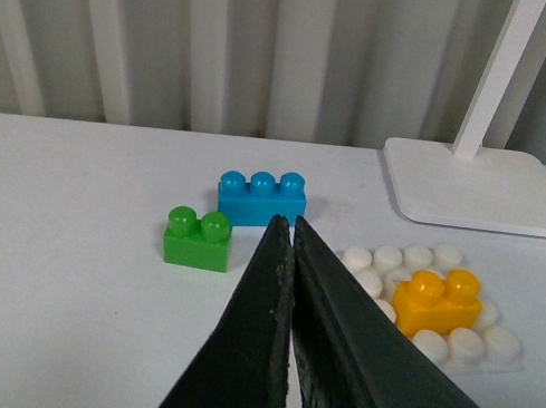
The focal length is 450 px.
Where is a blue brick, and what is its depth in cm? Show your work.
Location: (249, 204)
Edge pixels: (217, 197), (305, 201)
Size in pixels = √((305 − 217)² + (201 − 197)²) = 88 px
True size ≈ 9.6 cm
Depth = focal length × true size ÷ size in pixels = 450 × 9.6 ÷ 88 = 49.1 cm
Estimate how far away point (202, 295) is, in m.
0.420
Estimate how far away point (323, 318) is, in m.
0.070
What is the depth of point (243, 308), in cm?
6.9
